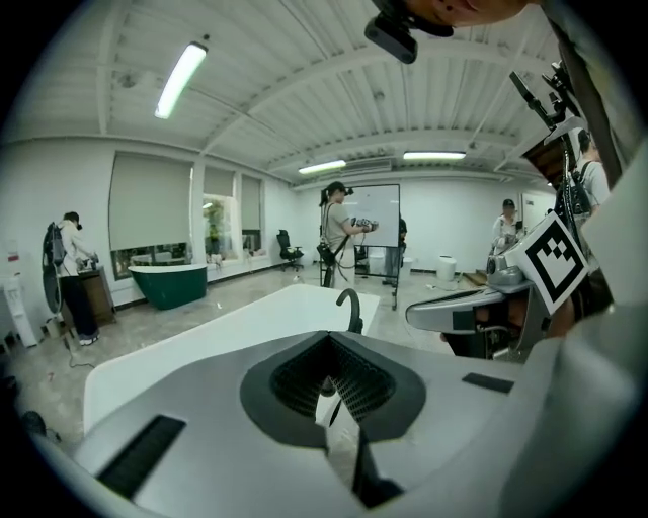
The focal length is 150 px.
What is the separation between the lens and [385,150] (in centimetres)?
283.2

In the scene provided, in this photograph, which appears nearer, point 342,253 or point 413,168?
point 342,253

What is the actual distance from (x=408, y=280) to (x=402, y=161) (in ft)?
9.68

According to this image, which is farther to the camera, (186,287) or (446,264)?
(446,264)

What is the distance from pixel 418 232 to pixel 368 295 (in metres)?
3.37

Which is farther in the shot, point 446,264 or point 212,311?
point 446,264

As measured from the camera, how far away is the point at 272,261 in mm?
4343

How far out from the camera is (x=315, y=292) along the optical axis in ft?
4.06

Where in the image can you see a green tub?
(167, 281)

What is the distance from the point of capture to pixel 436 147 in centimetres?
235.2

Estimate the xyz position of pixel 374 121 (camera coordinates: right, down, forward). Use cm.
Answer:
(79.7, -224.3, 197.7)

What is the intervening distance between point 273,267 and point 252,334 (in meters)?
3.67

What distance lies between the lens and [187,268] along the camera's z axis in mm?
1916

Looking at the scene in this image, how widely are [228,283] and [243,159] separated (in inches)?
111.45

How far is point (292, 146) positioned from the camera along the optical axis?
102.65 inches

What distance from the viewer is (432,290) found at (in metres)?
2.51

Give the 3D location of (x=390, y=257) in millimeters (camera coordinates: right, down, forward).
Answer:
(1351, 5, 3066)

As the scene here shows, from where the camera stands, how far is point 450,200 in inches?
122.02
